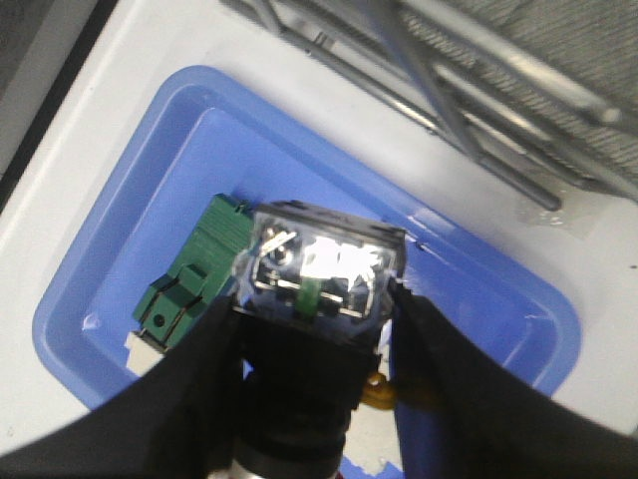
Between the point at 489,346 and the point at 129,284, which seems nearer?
the point at 489,346

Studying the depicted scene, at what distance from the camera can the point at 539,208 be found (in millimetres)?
314

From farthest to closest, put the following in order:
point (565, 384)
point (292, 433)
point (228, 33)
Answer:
point (228, 33)
point (565, 384)
point (292, 433)

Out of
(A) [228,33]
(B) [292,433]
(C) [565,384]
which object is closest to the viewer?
(B) [292,433]

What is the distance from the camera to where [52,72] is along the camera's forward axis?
40.1cm

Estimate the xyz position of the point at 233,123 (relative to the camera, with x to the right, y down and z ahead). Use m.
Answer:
(-0.065, -0.071, 0.369)

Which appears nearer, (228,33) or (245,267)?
(245,267)

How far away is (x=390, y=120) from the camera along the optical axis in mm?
343

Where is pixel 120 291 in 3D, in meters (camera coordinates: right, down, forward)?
(-0.162, 0.060, 0.398)

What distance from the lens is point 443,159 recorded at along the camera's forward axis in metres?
0.333

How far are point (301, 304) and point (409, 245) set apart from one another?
0.755ft

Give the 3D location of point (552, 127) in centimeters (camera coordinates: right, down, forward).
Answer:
(9.3, -3.6, 19.6)

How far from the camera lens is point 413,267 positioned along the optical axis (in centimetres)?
33.3

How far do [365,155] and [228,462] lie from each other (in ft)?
0.867

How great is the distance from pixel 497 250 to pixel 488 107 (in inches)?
4.65

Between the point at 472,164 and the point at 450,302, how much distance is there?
0.307ft

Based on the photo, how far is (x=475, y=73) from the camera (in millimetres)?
207

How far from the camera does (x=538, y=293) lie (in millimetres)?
286

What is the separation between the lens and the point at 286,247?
11.3 centimetres

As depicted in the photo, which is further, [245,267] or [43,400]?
[43,400]

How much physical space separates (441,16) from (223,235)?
0.761 feet

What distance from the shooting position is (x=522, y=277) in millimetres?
289

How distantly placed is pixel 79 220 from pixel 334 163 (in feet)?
0.767
